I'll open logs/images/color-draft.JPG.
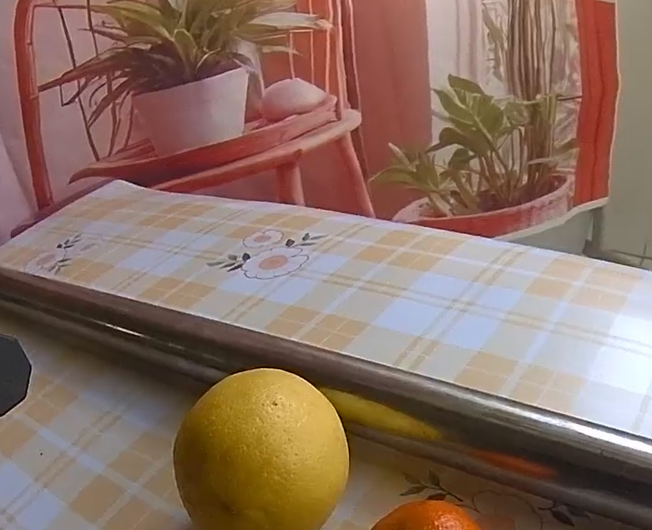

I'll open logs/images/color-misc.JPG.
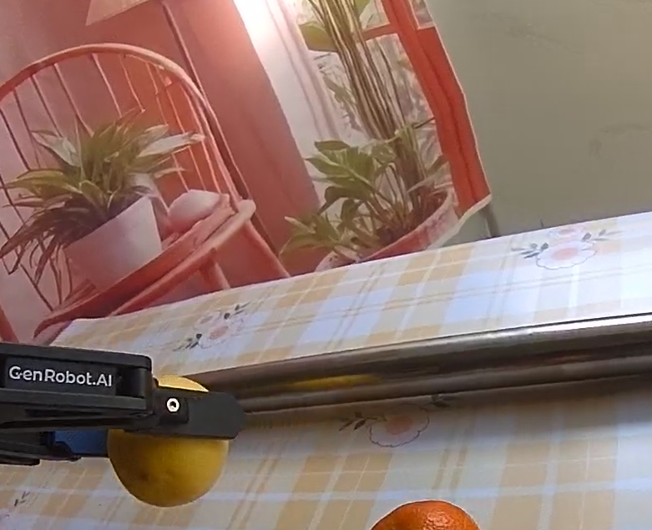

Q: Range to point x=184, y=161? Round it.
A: 0.90 meters
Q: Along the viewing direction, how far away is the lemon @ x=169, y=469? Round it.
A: 0.23 meters
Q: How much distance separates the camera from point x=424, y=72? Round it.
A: 1.14 meters
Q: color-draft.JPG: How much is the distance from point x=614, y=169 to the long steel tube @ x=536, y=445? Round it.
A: 1.13 meters
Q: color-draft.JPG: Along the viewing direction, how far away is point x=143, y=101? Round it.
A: 0.71 meters
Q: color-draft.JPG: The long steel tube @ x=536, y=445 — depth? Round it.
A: 0.18 meters
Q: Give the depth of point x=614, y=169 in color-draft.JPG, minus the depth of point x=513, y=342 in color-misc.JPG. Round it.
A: 0.88 meters
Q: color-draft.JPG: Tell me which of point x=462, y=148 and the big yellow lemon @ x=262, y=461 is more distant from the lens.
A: point x=462, y=148
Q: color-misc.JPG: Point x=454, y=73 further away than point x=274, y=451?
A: yes
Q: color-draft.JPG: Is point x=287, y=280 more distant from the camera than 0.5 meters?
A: no
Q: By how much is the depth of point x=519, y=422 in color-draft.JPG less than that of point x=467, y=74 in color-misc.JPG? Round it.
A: 1.06 meters
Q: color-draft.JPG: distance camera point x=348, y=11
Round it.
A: 0.77 meters
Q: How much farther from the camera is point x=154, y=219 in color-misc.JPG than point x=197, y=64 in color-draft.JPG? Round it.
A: 0.17 meters
